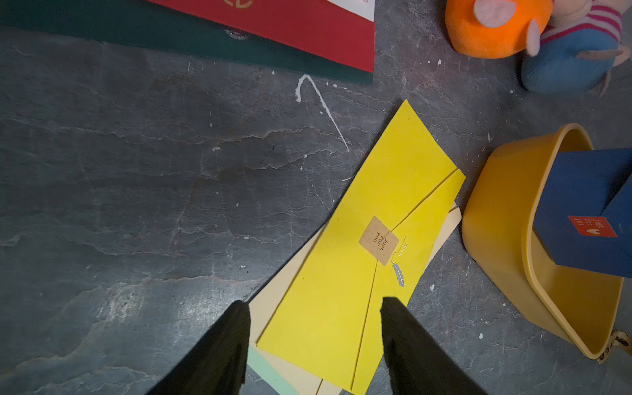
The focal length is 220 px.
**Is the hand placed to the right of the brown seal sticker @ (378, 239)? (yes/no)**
No

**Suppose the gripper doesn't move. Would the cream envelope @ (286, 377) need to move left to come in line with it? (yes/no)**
No

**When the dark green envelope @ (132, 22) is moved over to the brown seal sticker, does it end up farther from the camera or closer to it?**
farther

